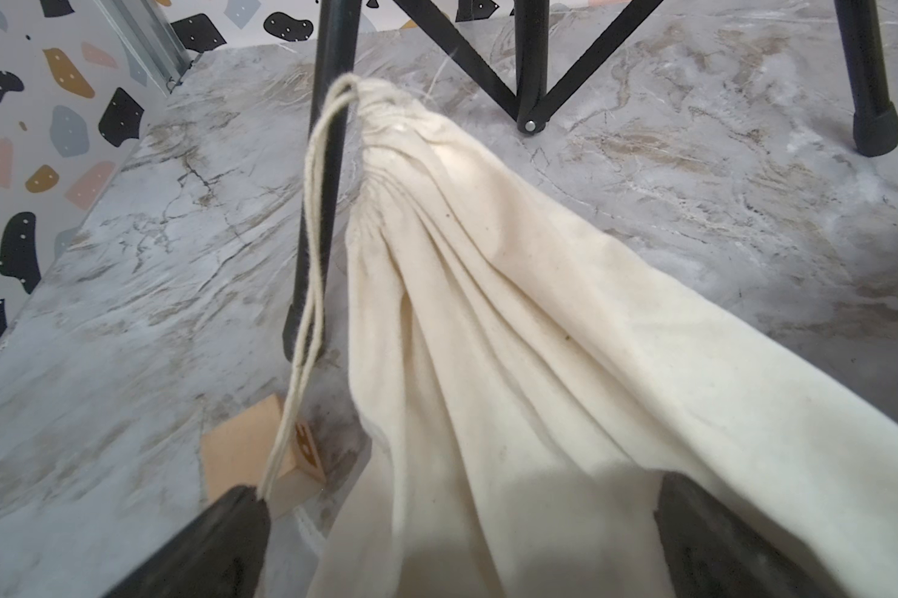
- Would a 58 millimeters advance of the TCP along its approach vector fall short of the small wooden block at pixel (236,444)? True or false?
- False
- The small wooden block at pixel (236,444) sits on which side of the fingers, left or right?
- Left
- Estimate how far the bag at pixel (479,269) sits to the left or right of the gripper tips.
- Right: 5 millimeters
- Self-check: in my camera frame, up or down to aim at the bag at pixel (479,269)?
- Up
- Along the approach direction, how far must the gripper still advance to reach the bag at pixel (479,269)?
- Approx. 39 millimeters
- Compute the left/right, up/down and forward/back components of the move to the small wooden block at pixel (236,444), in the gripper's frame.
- Left: 82 millimeters / down: 31 millimeters / forward: 43 millimeters
